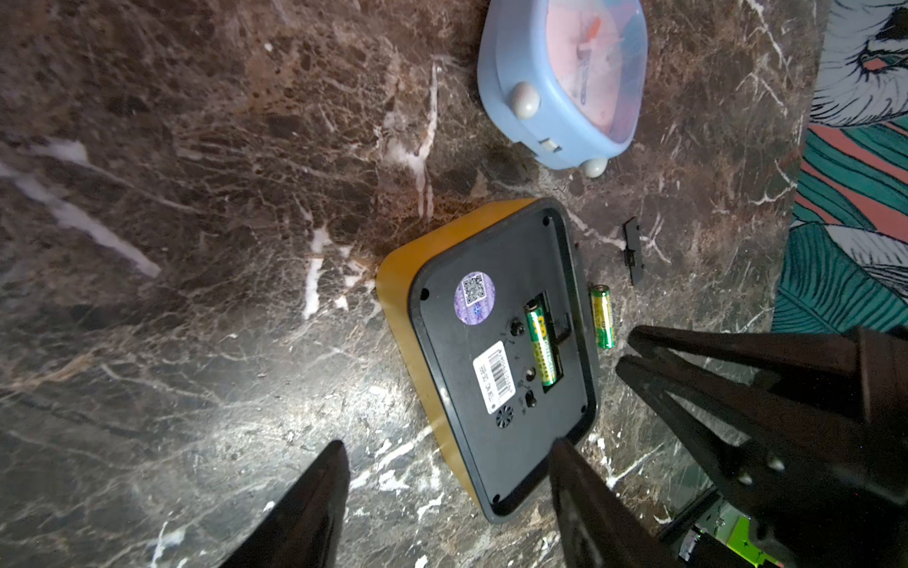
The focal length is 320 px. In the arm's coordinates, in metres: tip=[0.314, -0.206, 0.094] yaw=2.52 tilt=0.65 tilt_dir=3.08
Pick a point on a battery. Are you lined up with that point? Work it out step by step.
Battery: at (600, 298)
Spot straight below the gripper: (361, 363)
Offset right in the image ≈ 0.181 m
Offset up in the image ≈ 0.012 m
Image right, in the arm's axes = (cos(yaw), sin(yaw)) = (cos(2.52), sin(2.52)) = (-0.813, 0.582)
Image up, in the arm's axes = (-sin(yaw), cos(yaw)) = (-0.582, -0.813)
Move = offset right × image right + offset up × image up = 0.181 × (-0.813, 0.582) + 0.012 × (-0.582, -0.813) = (-0.154, 0.096) m
Target = tip + move = (0.314, -0.206) + (-0.154, 0.096) = (0.160, -0.110) m
Distance to move = √((-0.154)² + 0.096²) = 0.181 m
Lined up (within 0.02 m)? 0.181 ≥ 0.02, so no
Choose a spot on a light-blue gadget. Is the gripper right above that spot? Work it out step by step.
Light-blue gadget: at (534, 111)
Spot straight below the gripper: (361, 363)
Offset right in the image ≈ 0.068 m
Offset up in the image ≈ 0.111 m
Image right, in the arm's axes = (cos(yaw), sin(yaw)) = (cos(2.52), sin(2.52)) = (-0.813, 0.582)
Image up, in the arm's axes = (-sin(yaw), cos(yaw)) = (-0.582, -0.813)
Move = offset right × image right + offset up × image up = 0.068 × (-0.813, 0.582) + 0.111 × (-0.582, -0.813) = (-0.120, -0.051) m
Target = tip + move = (0.314, -0.206) + (-0.120, -0.051) = (0.194, -0.257) m
Distance to move = √((-0.120)² + (-0.051)²) = 0.130 m
Lined up (within 0.02 m)? 0.130 ≥ 0.02, so no
